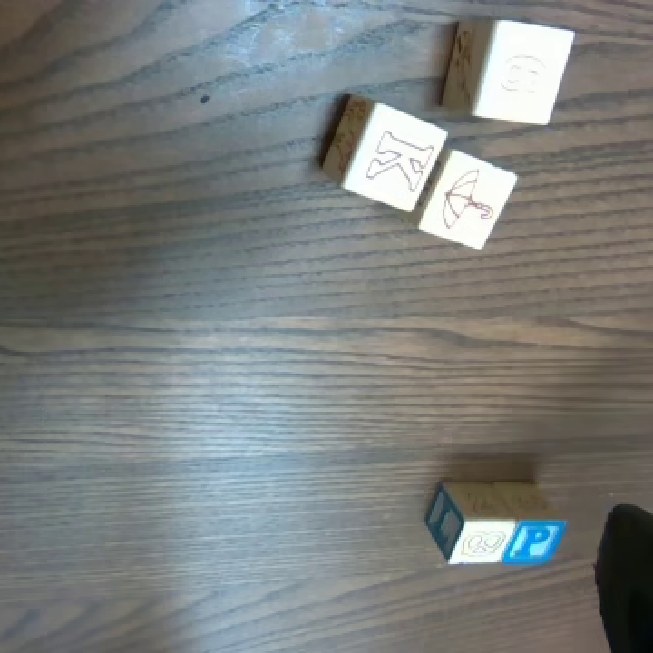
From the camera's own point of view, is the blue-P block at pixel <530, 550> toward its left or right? Right
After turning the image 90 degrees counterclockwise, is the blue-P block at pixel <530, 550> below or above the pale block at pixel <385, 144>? Above
